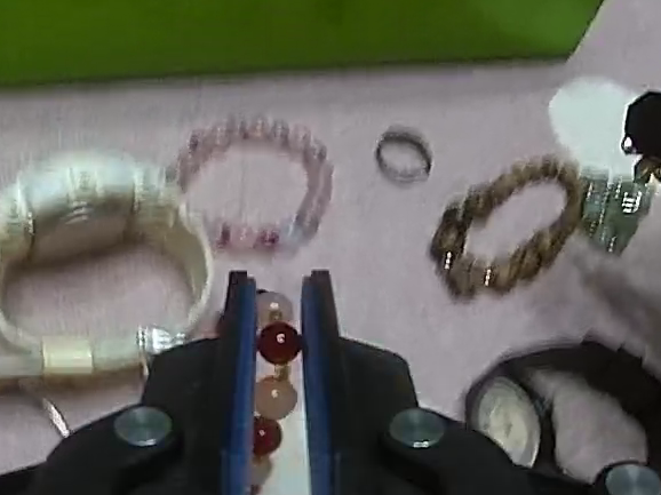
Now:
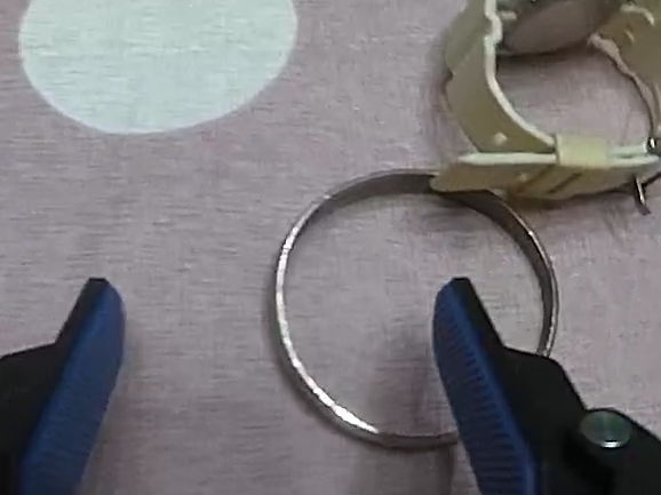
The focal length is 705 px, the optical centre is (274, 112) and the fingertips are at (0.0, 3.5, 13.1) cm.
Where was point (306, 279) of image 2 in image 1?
out of view
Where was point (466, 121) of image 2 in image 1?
out of view
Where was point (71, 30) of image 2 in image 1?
out of view
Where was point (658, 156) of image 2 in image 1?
[142, 348]
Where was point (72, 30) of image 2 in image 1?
out of view
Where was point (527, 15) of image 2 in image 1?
[38, 237]
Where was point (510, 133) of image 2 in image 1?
[5, 344]
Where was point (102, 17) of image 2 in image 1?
out of view
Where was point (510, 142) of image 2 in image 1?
[7, 350]
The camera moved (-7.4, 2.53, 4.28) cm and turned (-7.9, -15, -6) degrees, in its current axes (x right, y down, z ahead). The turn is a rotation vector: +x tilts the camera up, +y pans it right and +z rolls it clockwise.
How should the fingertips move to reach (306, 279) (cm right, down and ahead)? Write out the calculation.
In image 1: out of view, so can't triangulate
Estimated depth ~ 14.3 cm
Right of the camera = (x - centre x) * depth / focal length = (306 - 274) * 14.3 / 705 = 0.6 cm
Down from the camera = (y - centre y) * depth / focal length = (279 - 112) * 14.3 / 705 = 3.4 cm
Offset = (right, down, depth) - fingertips = (0.6, 3.4, 14.3) - (0.0, 3.5, 13.1) = (0.6, -0.1, 1.2) cm
Between the fingers? maybe
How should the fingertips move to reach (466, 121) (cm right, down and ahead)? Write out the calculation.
In image 1: out of view, so can't triangulate
Estimated depth ~ 14.9 cm
Right of the camera = (x - centre x) * depth / focal length = (466 - 274) * 14.9 / 705 = 4.1 cm
Down from the camera = (y - centre y) * depth / focal length = (121 - 112) * 14.9 / 705 = 0.2 cm
Offset = (right, down, depth) - fingertips = (4.1, 0.2, 14.9) - (0.0, 3.5, 13.1) = (4.1, -3.3, 1.8) cm
Between the fingers? no
